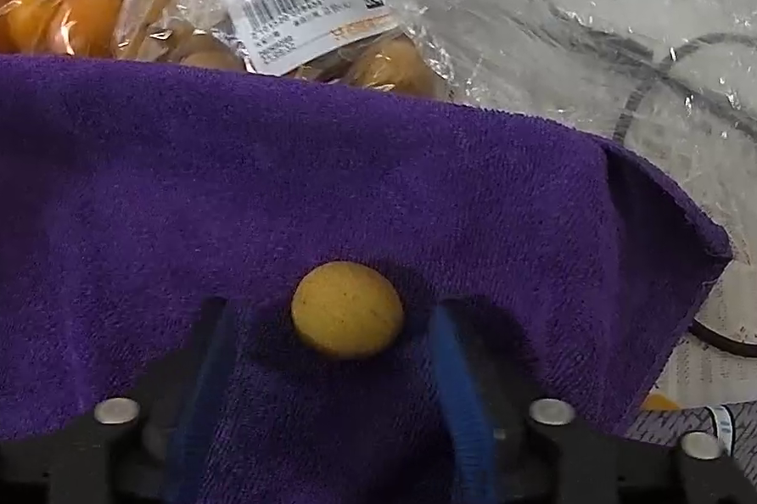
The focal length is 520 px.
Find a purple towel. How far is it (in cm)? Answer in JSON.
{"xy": [47, 215], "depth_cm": 15.5}
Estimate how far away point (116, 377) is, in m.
0.126
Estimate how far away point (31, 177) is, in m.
0.162
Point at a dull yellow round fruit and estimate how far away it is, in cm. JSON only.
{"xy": [344, 307], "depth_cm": 11.4}
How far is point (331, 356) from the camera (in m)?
0.121
